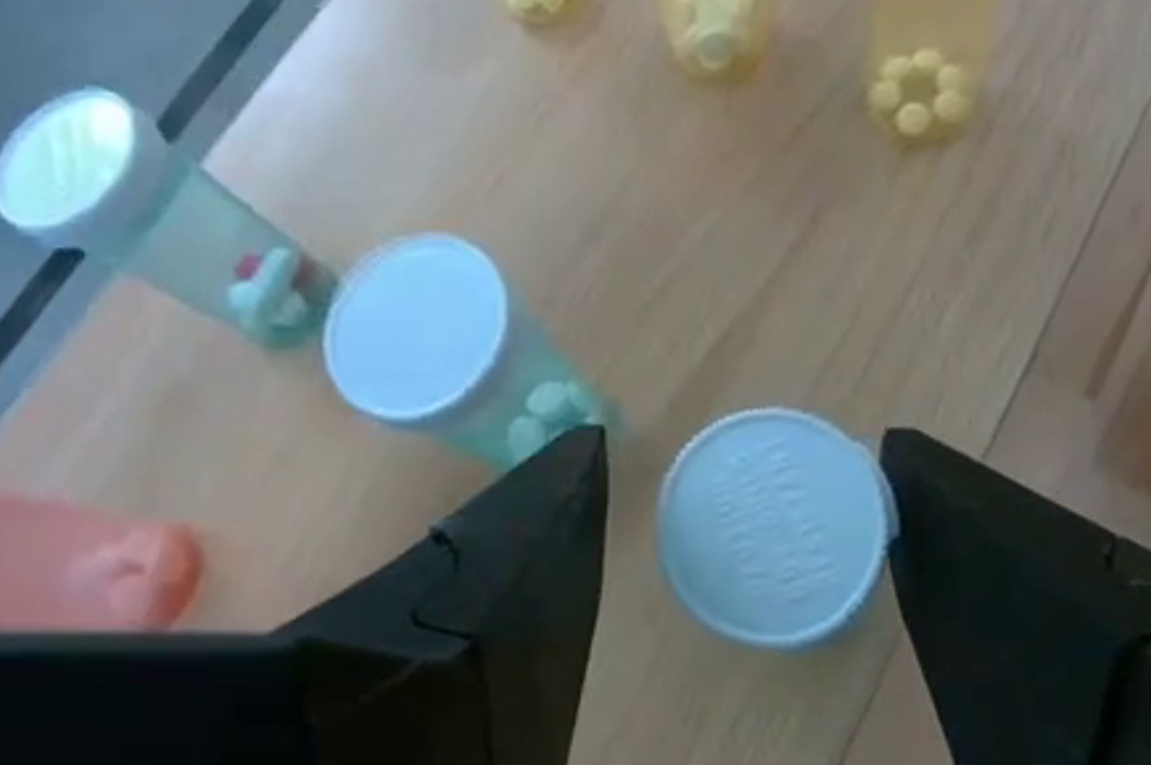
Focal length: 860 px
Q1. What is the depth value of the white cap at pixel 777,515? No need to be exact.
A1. 9 centimetres

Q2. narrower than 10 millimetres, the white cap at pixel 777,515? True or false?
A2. false

